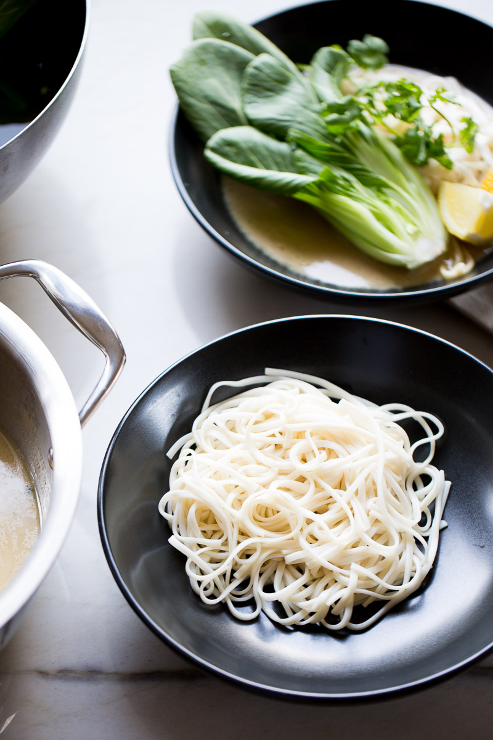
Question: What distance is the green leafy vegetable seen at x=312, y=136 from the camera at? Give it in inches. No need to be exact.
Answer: Approx. 23 inches.

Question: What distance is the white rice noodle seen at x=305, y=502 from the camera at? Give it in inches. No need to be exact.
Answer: Approx. 18 inches.

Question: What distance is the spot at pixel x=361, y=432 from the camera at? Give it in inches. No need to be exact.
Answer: Approx. 19 inches.

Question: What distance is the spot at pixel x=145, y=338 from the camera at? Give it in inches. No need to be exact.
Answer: Approx. 22 inches.

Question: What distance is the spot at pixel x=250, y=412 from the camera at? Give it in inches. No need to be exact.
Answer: Approx. 19 inches.

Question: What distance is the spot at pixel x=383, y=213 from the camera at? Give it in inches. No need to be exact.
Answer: Approx. 23 inches.

